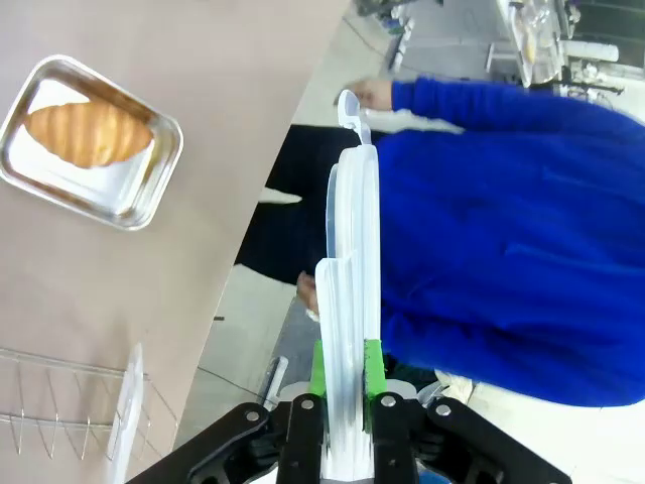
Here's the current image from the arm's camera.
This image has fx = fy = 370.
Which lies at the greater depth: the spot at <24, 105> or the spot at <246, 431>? The spot at <24, 105>.
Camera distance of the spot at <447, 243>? 43.6 cm.
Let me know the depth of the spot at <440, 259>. 44.1 cm.
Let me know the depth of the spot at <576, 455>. 205.4 cm.
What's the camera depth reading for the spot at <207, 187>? 45.3 cm.
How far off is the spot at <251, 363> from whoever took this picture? 179.4 cm.
